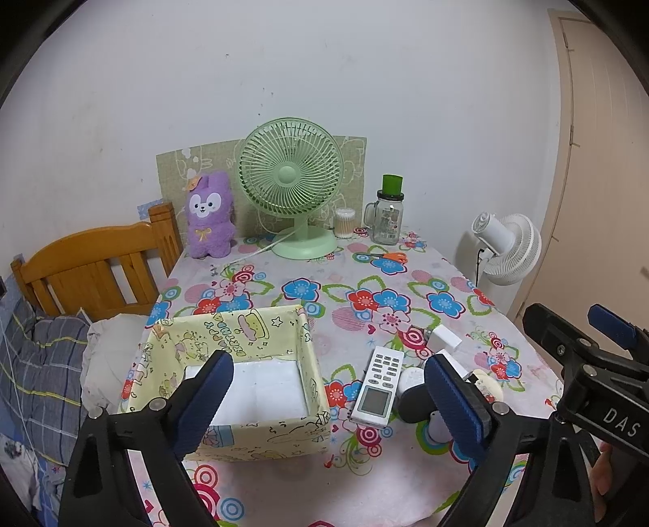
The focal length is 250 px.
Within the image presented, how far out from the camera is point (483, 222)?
71.7 cm

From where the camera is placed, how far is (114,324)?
1.484ft

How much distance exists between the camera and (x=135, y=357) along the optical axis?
31.6 cm

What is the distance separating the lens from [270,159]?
0.423 m

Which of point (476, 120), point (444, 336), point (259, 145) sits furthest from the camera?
point (476, 120)

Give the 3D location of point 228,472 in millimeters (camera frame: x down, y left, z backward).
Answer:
(210, 109, -202)

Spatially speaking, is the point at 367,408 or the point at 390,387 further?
the point at 390,387

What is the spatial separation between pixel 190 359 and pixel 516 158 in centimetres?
125.9

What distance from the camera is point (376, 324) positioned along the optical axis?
1.334ft

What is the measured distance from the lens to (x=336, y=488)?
0.197 metres

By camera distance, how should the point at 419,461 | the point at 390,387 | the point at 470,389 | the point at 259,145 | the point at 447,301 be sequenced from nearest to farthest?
the point at 470,389 < the point at 419,461 < the point at 390,387 < the point at 259,145 < the point at 447,301

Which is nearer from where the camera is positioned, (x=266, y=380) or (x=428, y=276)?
(x=266, y=380)

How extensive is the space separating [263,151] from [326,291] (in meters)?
0.301

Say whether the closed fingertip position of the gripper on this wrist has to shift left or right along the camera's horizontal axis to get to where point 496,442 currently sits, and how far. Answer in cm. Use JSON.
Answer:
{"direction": "right", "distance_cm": 4.9}

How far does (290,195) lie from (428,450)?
47.9 cm

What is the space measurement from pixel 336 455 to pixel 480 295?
0.446 meters

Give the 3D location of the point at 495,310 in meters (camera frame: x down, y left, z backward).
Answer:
(0.057, -0.356, -0.437)

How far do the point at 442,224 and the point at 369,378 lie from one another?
0.742m

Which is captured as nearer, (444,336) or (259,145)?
(444,336)

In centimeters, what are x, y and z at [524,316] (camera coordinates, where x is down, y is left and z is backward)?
(1.9, -11.2, -10.8)

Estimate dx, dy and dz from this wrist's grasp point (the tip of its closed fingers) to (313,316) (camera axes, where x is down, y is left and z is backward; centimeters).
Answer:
(2.3, 2.3, -29.5)

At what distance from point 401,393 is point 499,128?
3.284 ft

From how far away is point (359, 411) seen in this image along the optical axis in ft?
0.858

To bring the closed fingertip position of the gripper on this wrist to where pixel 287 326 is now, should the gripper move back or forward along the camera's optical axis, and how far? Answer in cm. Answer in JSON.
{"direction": "forward", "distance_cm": 17.6}

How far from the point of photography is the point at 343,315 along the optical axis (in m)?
0.428

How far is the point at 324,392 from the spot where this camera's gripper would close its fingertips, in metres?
0.092

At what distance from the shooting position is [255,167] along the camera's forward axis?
436mm
